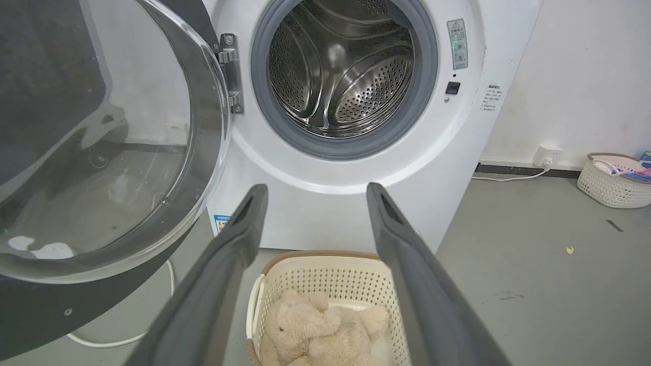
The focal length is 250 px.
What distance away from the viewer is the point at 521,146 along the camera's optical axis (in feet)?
3.536

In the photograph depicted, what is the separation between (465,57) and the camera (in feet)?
1.409

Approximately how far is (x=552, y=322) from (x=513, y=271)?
6.01 inches

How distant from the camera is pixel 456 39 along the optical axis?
41.5 cm

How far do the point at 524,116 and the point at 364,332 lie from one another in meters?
1.078

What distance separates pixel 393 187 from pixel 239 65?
0.399 metres

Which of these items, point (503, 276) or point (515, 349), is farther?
point (503, 276)

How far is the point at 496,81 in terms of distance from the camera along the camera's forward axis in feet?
1.413

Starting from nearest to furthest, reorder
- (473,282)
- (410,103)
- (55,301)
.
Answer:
(55,301), (410,103), (473,282)

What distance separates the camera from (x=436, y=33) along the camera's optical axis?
41.4 cm

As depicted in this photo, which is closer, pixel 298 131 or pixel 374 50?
pixel 298 131

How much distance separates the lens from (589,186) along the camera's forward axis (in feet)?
3.361

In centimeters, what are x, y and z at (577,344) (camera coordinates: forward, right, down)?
(53.0, 59.0, 38.9)

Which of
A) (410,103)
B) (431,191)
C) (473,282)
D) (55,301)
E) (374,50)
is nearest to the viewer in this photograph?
(55,301)

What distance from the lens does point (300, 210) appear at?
60.5cm

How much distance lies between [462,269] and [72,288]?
2.708ft

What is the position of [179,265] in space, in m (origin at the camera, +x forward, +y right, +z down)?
(0.660, -0.386, 0.237)

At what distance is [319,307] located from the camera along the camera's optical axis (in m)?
0.504

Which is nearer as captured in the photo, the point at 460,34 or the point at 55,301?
the point at 55,301

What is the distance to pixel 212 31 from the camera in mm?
372

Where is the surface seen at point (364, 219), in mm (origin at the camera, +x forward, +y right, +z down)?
(615, 101, 105)

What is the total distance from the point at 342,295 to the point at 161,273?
470 millimetres

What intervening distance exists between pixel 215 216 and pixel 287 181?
0.216 metres
